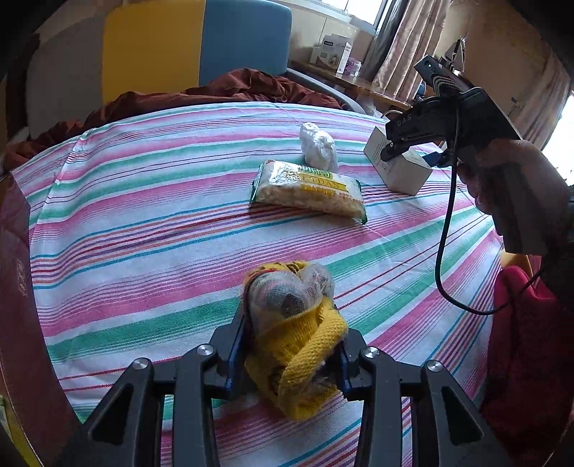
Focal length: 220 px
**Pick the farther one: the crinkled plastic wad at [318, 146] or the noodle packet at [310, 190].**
Depth comparison of the crinkled plastic wad at [318, 146] and the noodle packet at [310, 190]: the farther is the crinkled plastic wad.

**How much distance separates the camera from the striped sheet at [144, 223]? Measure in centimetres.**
In this image, the depth of the striped sheet at [144, 223] is roughly 14.0 cm.

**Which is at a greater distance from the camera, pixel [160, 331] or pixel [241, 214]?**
Of the two, pixel [160, 331] and pixel [241, 214], the farther is pixel [241, 214].

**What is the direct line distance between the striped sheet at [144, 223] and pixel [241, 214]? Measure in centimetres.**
The distance from the striped sheet at [144, 223] to pixel [241, 214] is 7.8 cm.

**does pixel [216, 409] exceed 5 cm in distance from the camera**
Yes.

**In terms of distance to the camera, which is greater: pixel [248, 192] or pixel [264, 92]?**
Of pixel [248, 192] and pixel [264, 92], the one with the larger depth is pixel [264, 92].

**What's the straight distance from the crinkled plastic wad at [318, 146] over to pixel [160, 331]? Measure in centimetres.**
The straight-line distance between the crinkled plastic wad at [318, 146] and pixel [160, 331] is 21.8 cm.

